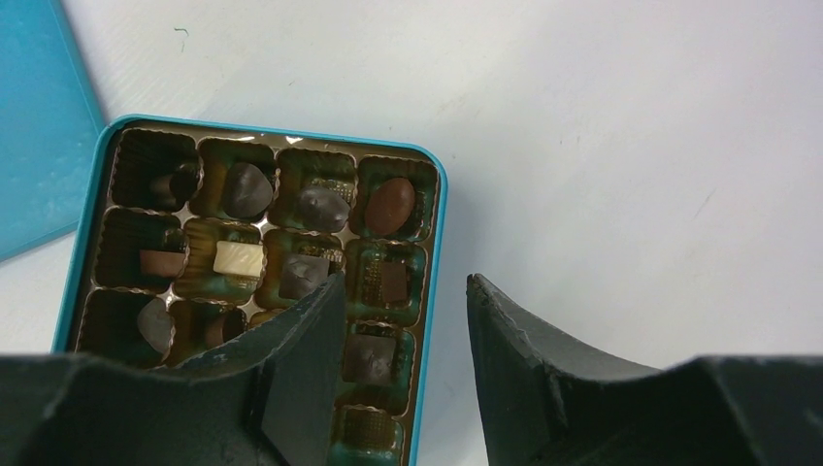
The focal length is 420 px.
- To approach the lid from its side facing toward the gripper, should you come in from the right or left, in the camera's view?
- Right.
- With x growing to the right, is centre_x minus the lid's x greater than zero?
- Yes.
